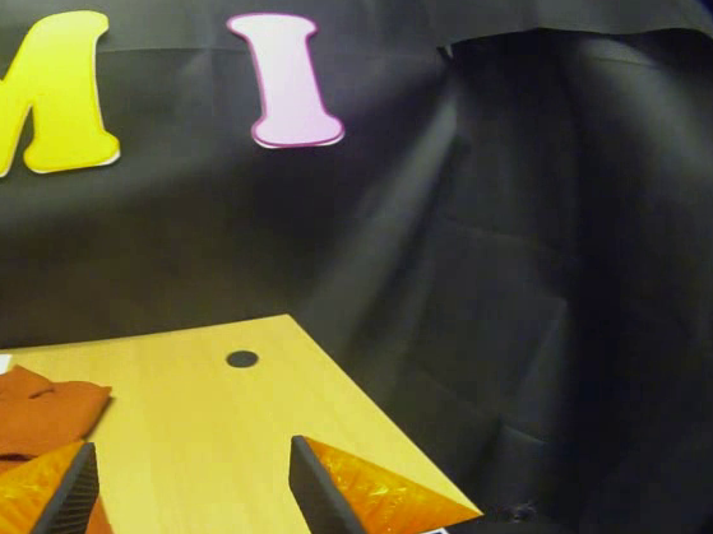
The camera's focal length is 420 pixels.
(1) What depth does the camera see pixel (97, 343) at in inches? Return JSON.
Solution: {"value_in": 25.2}
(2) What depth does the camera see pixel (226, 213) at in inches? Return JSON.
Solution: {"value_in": 26.6}
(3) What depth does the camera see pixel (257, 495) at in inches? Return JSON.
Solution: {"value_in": 14.9}
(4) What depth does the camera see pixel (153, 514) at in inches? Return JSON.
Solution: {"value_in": 12.6}
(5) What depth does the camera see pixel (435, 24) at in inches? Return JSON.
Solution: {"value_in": 30.1}
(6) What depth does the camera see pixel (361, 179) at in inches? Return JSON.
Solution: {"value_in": 31.3}
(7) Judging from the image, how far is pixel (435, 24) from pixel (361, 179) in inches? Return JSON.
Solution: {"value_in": 17.9}
